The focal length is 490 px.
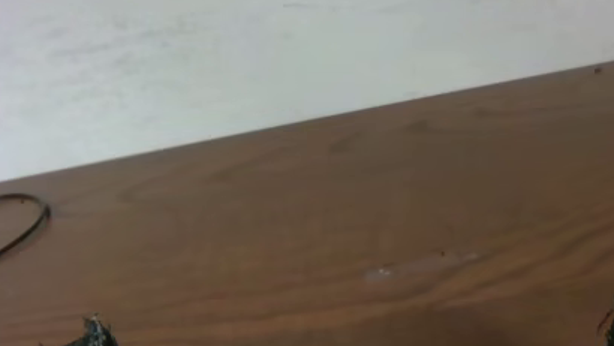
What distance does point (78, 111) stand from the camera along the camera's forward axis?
24.02 inches

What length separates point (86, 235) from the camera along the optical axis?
1.608 feet

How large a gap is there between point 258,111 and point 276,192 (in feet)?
0.527

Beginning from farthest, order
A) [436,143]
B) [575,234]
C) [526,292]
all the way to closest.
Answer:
[436,143] > [575,234] > [526,292]

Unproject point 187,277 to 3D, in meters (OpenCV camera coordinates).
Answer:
(-0.094, 0.084, 0.397)

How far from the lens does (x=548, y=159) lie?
42.2 cm

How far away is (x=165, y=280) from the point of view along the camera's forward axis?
40.0 cm

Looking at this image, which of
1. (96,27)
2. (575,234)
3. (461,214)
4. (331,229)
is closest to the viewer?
(575,234)

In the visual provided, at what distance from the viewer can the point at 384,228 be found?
1.291 feet

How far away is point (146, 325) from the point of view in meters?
0.360

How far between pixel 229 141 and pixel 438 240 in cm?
32.5

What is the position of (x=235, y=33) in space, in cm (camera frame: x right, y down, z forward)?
(-7.9, -15.7, 56.1)

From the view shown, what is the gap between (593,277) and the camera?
0.298 m

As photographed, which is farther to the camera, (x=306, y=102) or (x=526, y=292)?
(x=306, y=102)

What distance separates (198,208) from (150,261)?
7.6cm

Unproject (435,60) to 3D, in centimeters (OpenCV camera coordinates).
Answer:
(15.3, -13.4, 57.2)

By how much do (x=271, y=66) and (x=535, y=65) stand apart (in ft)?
1.044

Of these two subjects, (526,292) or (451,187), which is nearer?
(526,292)

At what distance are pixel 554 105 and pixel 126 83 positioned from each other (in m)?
0.487

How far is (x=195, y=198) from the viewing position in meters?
0.507

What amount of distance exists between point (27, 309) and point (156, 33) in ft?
1.026

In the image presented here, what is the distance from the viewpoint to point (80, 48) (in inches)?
22.55
